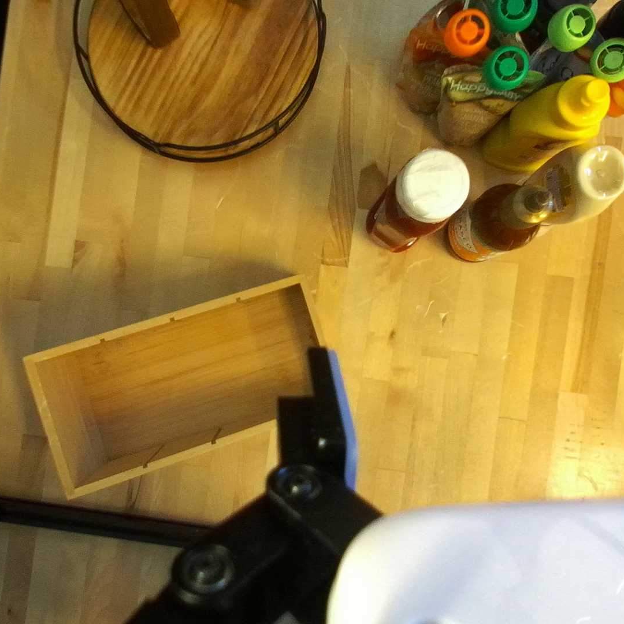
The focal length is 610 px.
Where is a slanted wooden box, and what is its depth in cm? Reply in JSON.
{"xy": [154, 390], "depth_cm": 61.4}
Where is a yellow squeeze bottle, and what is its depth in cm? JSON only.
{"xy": [551, 124], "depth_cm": 49.2}
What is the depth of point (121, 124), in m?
0.596
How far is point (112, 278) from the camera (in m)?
0.624
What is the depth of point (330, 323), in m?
0.616
